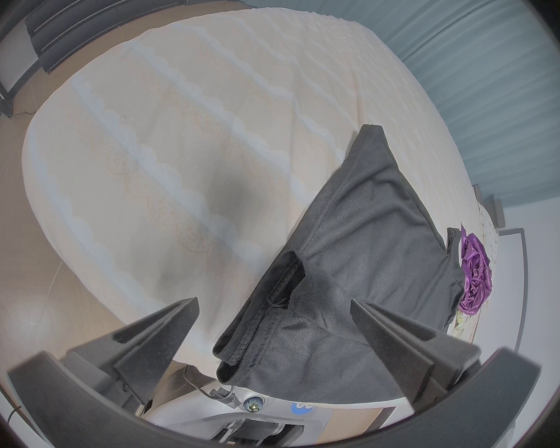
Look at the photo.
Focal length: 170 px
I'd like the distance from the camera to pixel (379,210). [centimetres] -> Roughly 17.4 cm.
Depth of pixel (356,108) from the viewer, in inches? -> Roughly 8.6 in.
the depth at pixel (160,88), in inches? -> Roughly 4.1 in.
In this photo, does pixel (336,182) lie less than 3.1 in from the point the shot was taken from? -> No.
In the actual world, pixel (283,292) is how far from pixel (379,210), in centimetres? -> Roughly 14.0 cm.
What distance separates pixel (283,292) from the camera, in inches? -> Roughly 4.8 in.
